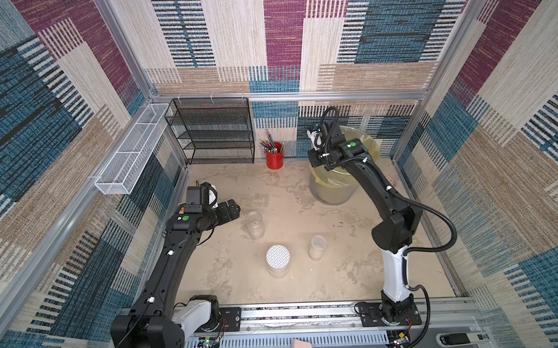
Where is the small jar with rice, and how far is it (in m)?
(316, 252), 0.849 m
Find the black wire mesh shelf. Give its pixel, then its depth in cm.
(212, 130), 112.4 cm
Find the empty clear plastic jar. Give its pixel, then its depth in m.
(256, 229), 0.916 m
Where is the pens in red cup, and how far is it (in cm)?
(268, 146), 114.2 cm
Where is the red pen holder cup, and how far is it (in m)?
(274, 161), 1.160 m
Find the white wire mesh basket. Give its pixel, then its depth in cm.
(155, 118), 93.7 cm
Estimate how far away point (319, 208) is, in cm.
103.0
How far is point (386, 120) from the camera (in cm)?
109.2
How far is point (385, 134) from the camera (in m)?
1.159
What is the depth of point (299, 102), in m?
1.009
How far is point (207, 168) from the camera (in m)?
1.193
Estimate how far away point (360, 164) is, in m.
0.585
